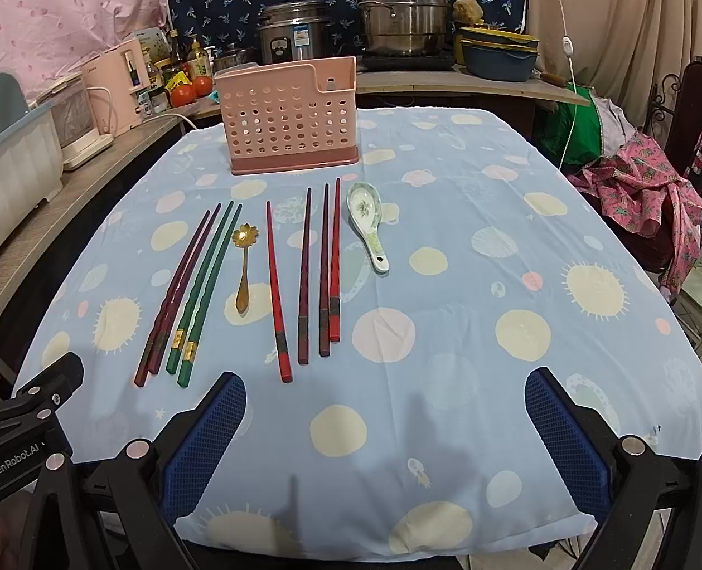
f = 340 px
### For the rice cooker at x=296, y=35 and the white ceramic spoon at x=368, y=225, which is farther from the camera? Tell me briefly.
Probably the rice cooker.

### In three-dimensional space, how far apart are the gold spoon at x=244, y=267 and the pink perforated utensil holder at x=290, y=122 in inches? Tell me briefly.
8.6 inches or so.

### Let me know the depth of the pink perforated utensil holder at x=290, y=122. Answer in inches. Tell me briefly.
I'd estimate 16.3 inches.

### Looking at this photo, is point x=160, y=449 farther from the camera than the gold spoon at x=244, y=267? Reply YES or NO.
NO

